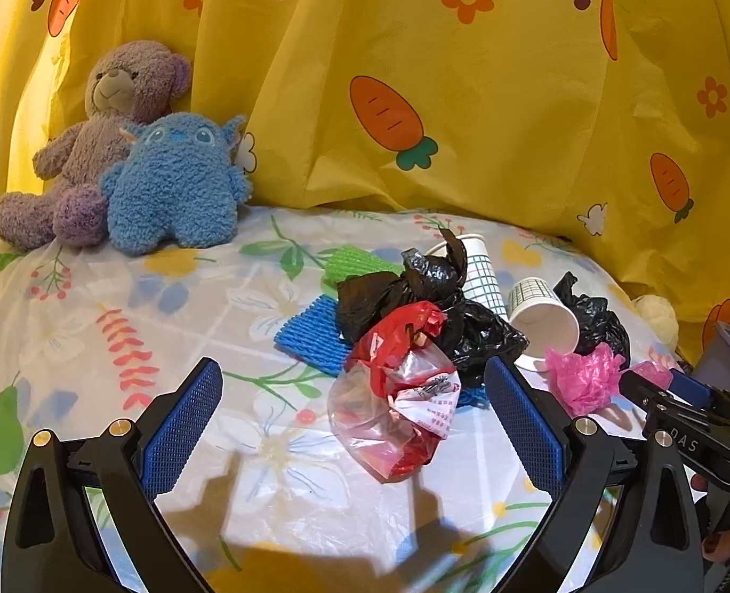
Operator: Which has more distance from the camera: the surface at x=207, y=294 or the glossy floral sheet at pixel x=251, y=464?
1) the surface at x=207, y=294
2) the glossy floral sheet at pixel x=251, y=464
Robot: 1
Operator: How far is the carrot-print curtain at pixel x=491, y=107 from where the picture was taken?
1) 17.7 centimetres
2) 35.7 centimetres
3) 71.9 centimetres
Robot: 2
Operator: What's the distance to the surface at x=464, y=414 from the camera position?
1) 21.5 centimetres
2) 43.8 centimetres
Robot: 1
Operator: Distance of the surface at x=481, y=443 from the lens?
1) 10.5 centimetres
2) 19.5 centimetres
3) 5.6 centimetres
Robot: 2
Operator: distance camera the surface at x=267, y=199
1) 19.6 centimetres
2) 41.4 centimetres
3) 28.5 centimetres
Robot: 2
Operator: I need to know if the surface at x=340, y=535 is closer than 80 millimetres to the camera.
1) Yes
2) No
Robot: 2
